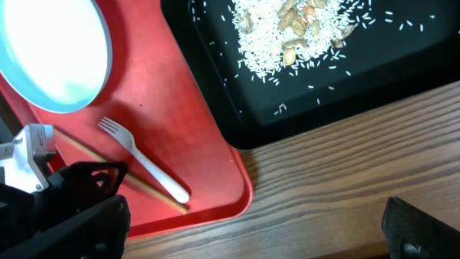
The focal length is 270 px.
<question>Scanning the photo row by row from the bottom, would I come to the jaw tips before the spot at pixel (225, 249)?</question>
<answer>no</answer>
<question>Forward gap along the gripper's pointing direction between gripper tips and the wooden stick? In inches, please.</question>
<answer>roughly 8.9 inches</answer>
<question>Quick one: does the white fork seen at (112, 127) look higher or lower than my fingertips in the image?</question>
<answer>higher</answer>
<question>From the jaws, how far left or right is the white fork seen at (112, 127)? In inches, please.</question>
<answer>7.8 inches left</answer>
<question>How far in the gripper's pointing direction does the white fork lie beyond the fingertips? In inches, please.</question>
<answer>roughly 9.7 inches</answer>
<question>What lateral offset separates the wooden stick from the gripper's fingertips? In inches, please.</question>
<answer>5.7 inches left</answer>
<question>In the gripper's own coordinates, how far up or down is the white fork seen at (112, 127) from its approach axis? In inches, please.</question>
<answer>3.9 inches down</answer>
